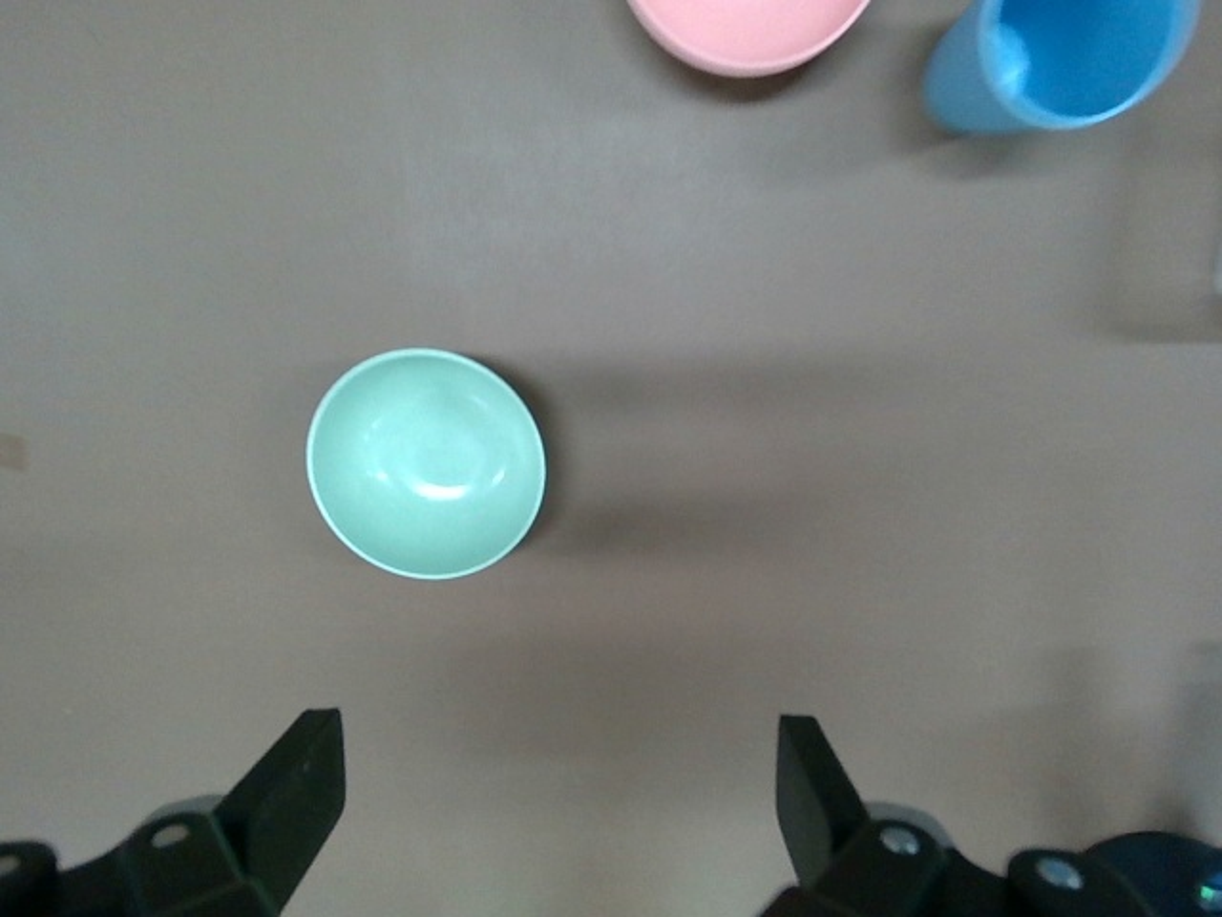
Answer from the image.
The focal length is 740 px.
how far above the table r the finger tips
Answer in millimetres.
313 mm
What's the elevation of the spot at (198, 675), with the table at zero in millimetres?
0 mm
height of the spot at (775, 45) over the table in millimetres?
24 mm
